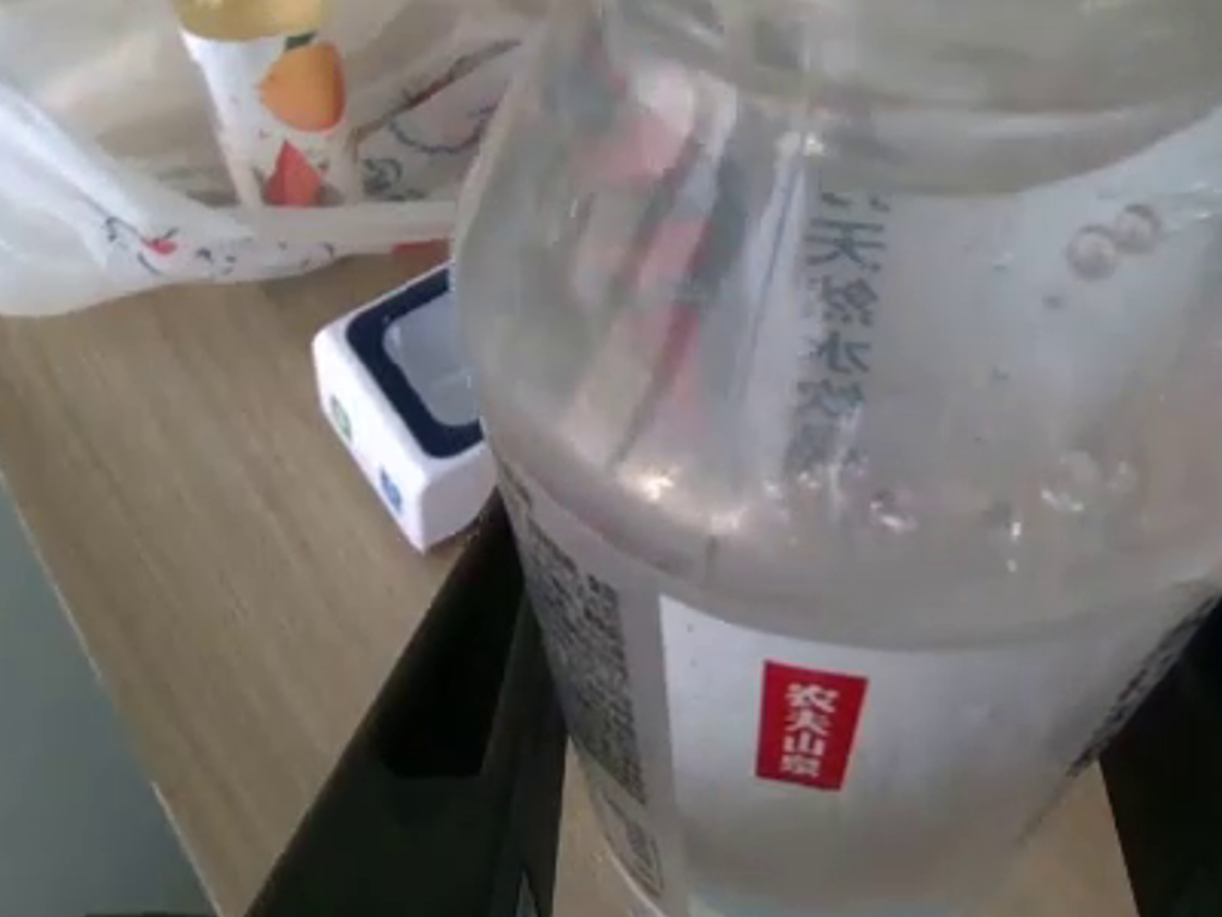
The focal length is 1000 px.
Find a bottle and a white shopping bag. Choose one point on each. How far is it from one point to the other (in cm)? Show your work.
Bottle: pixel (279, 151), depth ≈ 47.0 cm
White shopping bag: pixel (22, 114), depth ≈ 37.9 cm
Offset in the image plane ≈ 6.2 cm
Depth offset = 47.0 - 37.9 = 9.1 cm
Straight-line distance = √(offset in the image plane² + depth offset²) = √(6.2² + 9.1²) = 11.0 cm
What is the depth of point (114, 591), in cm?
41.8
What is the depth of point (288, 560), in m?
0.440
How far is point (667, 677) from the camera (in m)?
0.070
